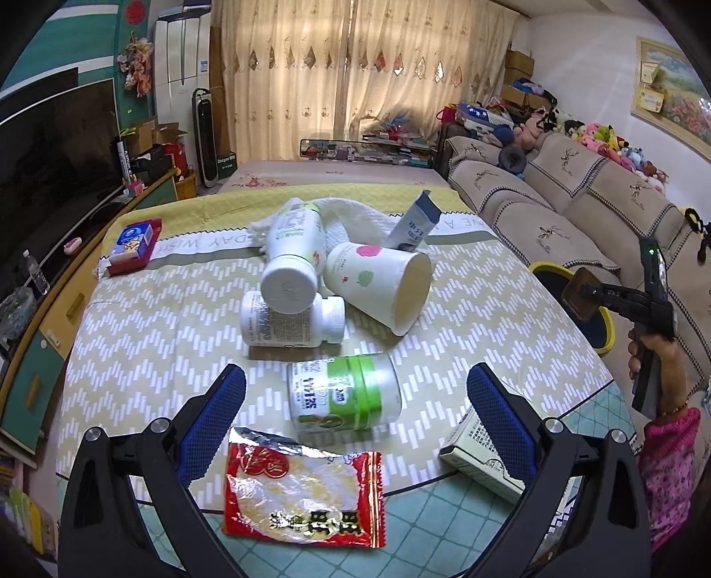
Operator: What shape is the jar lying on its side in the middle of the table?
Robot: Cylindrical
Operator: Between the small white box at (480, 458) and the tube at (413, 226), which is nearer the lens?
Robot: the small white box
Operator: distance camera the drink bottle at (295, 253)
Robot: ~19.2 cm
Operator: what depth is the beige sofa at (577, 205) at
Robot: ~122.6 cm
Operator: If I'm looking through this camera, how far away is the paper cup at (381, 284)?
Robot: ~21.1 cm
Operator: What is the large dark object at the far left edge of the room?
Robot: It is a flat-screen television.
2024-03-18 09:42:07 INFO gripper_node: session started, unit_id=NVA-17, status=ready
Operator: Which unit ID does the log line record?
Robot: The log line records unit ID NVA-17.
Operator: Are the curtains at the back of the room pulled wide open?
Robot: No, the curtains are drawn closed.
